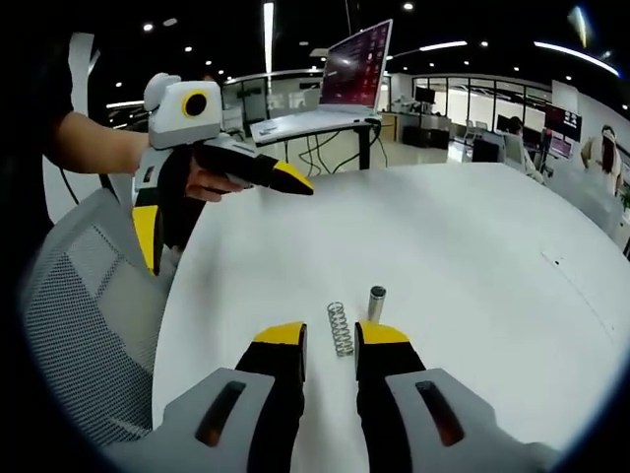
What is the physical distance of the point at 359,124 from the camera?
0.369m

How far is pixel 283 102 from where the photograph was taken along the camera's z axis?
477.9 cm

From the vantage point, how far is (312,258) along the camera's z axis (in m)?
0.261

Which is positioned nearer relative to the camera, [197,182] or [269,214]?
[197,182]

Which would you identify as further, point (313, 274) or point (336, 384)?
point (313, 274)

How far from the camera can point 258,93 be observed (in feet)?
15.001

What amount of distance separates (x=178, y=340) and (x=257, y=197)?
1.113 ft

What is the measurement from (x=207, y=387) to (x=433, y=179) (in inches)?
22.45

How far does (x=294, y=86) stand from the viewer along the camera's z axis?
4607 mm

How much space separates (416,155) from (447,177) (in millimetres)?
3984

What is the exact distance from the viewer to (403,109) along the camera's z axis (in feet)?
14.863

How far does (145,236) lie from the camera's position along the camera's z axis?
0.095 m

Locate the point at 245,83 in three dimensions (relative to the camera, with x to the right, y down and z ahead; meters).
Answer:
(-2.136, -4.074, 4.344)

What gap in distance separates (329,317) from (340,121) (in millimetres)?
338

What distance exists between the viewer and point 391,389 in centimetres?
5.0

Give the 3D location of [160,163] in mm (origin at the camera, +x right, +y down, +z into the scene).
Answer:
(-142, -60, 133)

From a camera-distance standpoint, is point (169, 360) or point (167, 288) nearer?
point (169, 360)
